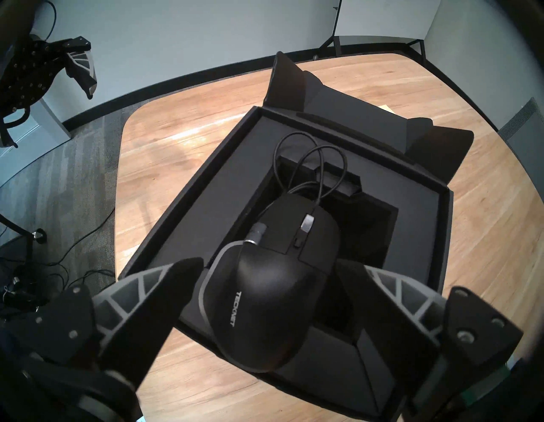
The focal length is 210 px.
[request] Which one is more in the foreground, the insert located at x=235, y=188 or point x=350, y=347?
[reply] point x=350, y=347
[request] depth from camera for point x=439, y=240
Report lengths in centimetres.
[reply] 16.3
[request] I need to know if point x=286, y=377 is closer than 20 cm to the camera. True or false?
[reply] True
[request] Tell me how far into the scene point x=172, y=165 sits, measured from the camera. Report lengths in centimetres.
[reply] 37.0
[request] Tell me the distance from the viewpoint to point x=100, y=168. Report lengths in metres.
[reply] 1.270
